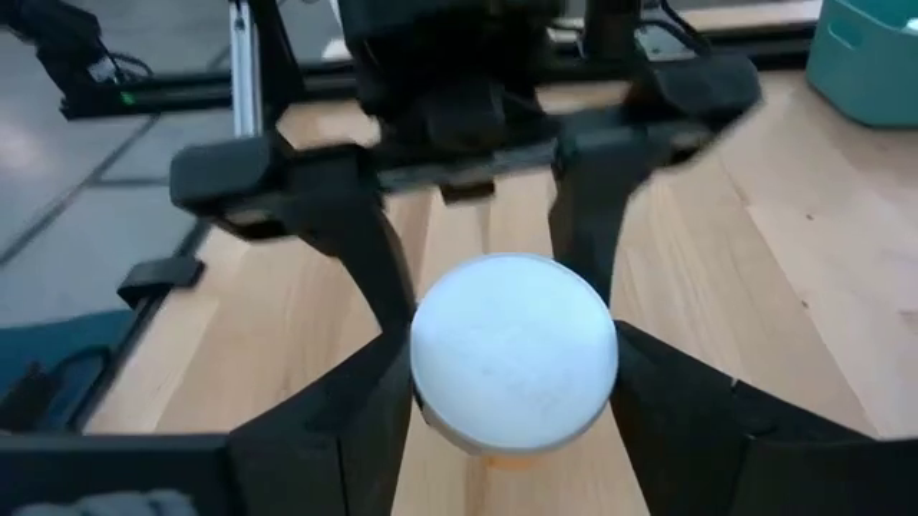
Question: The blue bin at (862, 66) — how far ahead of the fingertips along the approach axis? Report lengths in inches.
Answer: That'd be 12.0 in.

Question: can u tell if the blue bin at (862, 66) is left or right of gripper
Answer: Right, no doubt.

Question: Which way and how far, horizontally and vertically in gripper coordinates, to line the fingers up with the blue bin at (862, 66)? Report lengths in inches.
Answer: Move 12.3 in right and 2.9 in up.

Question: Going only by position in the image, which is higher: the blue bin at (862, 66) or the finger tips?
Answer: In the image, the blue bin at (862, 66) appears higher than the finger tips.

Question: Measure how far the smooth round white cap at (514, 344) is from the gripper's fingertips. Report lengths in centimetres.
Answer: Looks like 1.3 cm.

